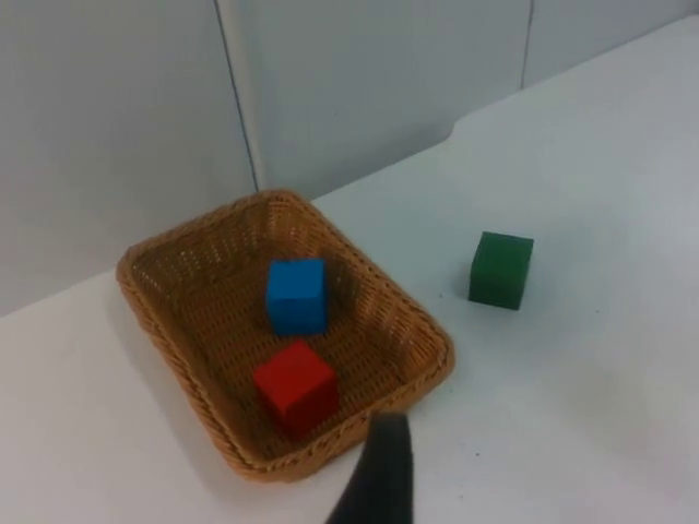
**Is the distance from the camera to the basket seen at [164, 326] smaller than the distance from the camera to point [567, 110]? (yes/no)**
Yes

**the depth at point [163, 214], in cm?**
72 centimeters from the camera.

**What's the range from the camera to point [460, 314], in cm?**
About 64 centimeters.

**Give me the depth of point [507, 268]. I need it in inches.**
About 24 inches from the camera.

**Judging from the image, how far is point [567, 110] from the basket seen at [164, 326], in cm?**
It's about 59 centimeters.

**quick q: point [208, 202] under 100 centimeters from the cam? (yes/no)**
Yes

